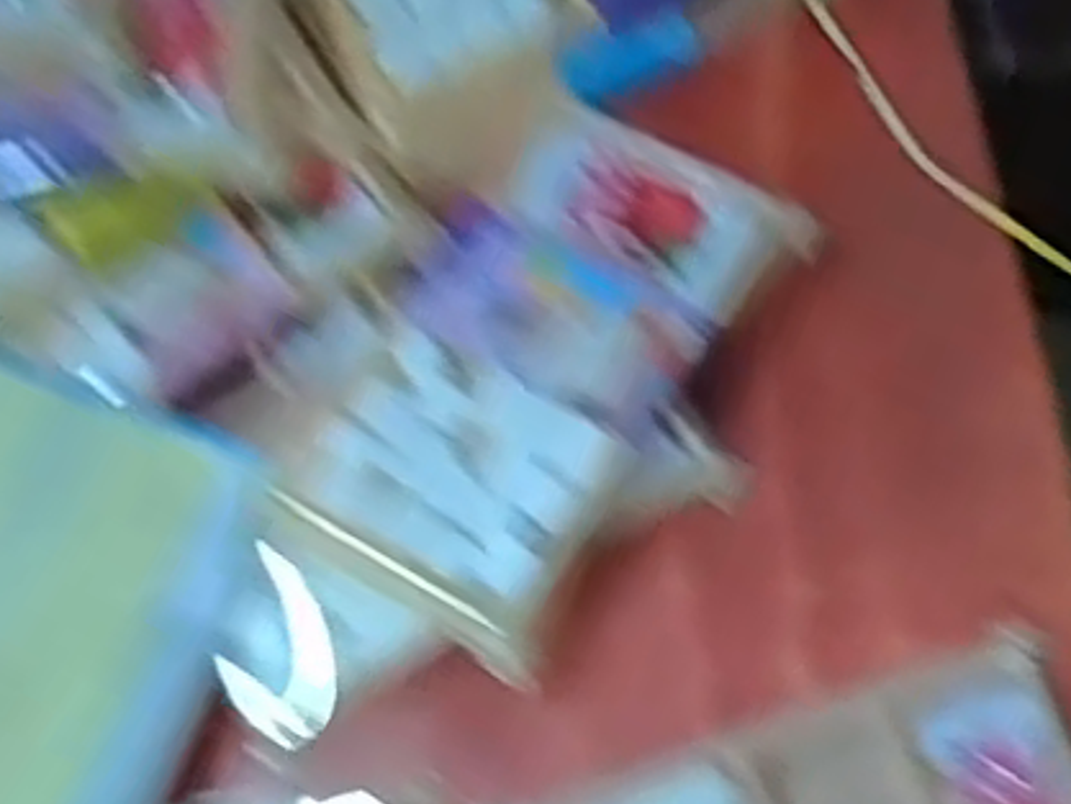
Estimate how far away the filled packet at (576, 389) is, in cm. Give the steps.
Endpoints: (748, 181), (443, 636)
True span: about 13.5 cm
Apparent span = sqrt((748 - 443)^2 + (636 - 181)^2) = 548 px
Focal length: about 1460 px
Depth = focal length * true span / apparent span = 1460 * 13.5 / 548 = 36.0 cm
